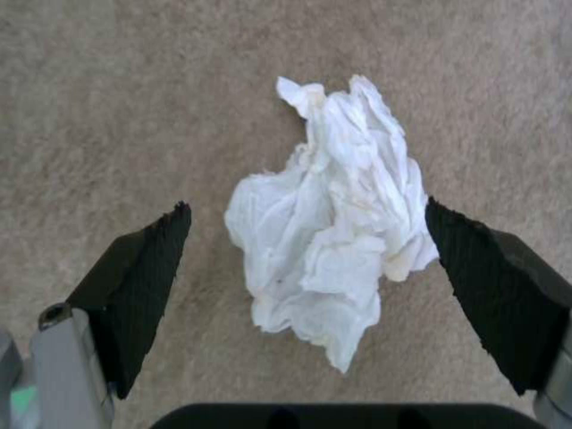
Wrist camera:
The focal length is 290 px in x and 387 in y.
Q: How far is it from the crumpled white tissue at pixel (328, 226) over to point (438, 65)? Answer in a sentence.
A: My estimate is 9.2 centimeters.
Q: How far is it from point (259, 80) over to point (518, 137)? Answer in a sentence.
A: My estimate is 14.0 centimeters.
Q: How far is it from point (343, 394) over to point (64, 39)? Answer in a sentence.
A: My estimate is 21.2 centimeters.
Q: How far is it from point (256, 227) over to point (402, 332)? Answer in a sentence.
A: My estimate is 8.8 centimeters.
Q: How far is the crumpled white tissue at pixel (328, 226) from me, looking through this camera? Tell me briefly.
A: Looks like 13.6 centimeters.
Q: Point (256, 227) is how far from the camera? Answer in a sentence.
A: I'd estimate 14.3 centimeters.
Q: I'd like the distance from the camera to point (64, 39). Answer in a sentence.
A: Point (64, 39) sits about 16.0 centimeters away.
